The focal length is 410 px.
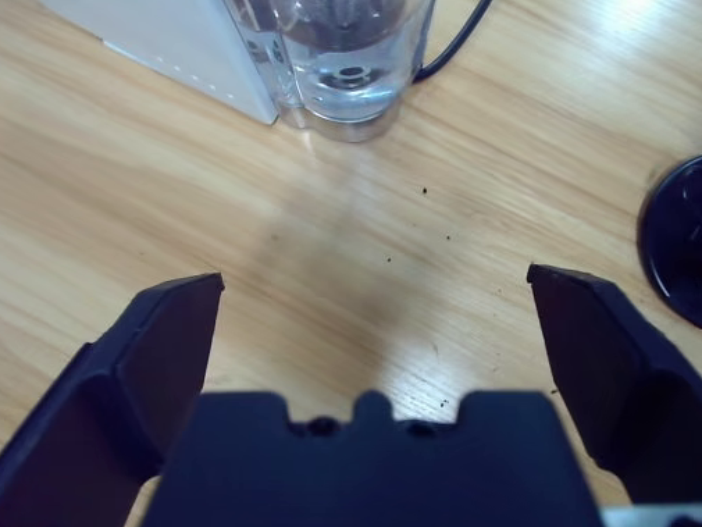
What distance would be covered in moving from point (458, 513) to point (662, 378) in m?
0.052

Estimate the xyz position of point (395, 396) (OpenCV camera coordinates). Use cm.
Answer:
(2.7, 8.0, 24.0)

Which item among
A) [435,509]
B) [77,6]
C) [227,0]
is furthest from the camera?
[77,6]

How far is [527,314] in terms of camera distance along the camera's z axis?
0.244 m

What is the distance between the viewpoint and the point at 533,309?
24.4cm

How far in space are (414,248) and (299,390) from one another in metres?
0.111

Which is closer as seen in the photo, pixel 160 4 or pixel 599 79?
pixel 160 4

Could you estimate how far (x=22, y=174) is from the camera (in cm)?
27.4

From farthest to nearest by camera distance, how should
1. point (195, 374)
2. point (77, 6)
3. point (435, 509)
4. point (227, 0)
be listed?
point (77, 6) > point (227, 0) > point (195, 374) > point (435, 509)

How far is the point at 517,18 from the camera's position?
270 millimetres

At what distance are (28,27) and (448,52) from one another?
277 mm

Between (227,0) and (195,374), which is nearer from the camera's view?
(195,374)

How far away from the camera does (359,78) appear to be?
20.4 cm

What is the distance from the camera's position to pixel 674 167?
0.250 metres

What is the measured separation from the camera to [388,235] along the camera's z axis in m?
0.255

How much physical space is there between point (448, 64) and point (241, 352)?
0.221 meters

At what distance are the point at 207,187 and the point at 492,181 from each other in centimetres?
17.7

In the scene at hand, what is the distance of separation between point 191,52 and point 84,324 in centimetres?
17.0

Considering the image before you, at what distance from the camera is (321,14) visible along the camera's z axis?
0.522 feet

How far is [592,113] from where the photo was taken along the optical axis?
10.17 inches

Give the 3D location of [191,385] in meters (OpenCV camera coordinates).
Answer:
(-0.039, 0.030, 0.100)

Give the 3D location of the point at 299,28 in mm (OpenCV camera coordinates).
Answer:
(-20, -93, 172)
